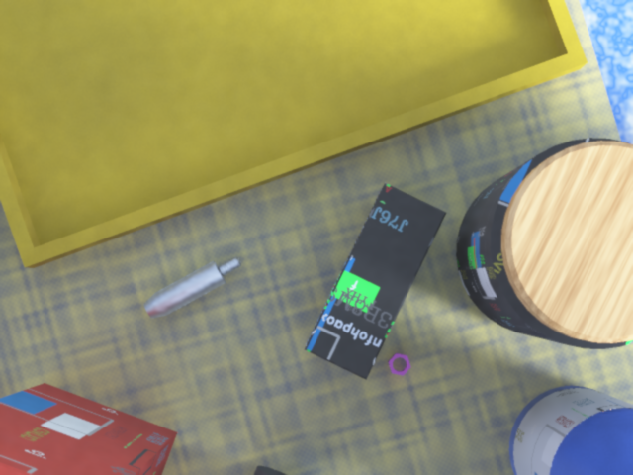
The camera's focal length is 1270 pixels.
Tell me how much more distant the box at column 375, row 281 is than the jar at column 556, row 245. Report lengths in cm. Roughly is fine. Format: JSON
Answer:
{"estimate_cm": 8}
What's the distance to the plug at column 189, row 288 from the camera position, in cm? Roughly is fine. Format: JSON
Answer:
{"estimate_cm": 60}
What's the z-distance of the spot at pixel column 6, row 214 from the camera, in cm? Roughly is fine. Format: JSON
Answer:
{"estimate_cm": 59}
